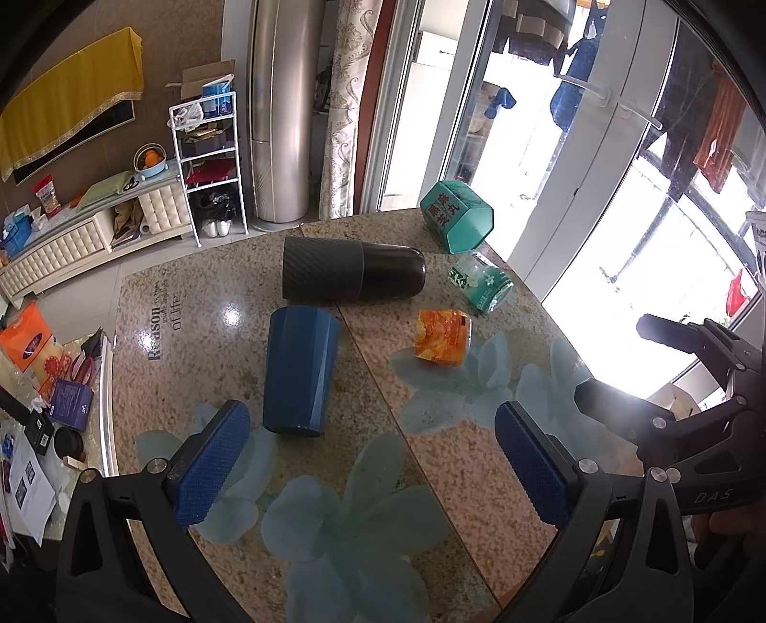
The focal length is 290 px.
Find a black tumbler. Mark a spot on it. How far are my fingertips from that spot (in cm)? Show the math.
Where the fingertips would meet: at (376, 395), depth ≈ 13.1 cm
Black tumbler: at (317, 267), depth ≈ 32.2 cm
Ahead = object depth - fingertip depth = 32.2 - 13.1 = 19.1 cm
Right of the fingertips ≈ -6.6 cm
Down from the fingertips ≈ -9.3 cm
Total distance = sqrt(ahead^2 + right^2 + down^2) = sqrt(19.1^2 + (-6.6)^2 + (-9.3)^2) = 22.2 cm
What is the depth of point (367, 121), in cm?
129.3
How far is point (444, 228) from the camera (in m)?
0.439
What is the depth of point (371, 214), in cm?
52.0
